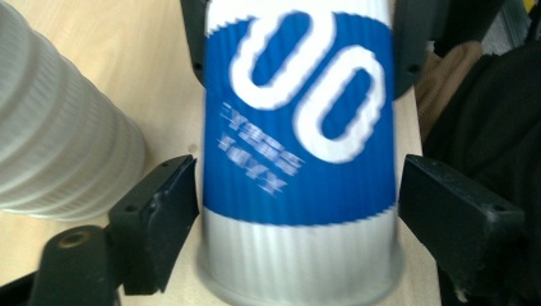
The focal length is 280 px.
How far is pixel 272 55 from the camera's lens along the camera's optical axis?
71 millimetres

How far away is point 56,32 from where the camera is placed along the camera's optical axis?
0.231m

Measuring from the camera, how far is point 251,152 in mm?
74

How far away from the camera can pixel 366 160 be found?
75mm

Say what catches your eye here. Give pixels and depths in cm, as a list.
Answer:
- cup [300,158]: 7.1 cm

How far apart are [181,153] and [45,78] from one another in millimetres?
88

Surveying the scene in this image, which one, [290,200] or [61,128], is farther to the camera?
[61,128]

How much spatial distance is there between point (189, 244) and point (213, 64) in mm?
120

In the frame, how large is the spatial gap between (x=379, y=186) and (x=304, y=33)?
46 mm

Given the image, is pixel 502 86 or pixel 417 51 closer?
pixel 417 51

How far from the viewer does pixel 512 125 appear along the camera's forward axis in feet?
0.689

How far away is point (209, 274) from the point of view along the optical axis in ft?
0.279

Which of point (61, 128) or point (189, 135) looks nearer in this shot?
point (61, 128)

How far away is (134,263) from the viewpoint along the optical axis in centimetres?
6.7

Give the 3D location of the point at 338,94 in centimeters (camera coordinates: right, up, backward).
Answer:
(1.8, 1.5, -7.2)

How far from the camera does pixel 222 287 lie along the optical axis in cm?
8.1

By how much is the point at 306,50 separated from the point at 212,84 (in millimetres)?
29

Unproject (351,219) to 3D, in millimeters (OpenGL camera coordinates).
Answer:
(22, -18, -74)
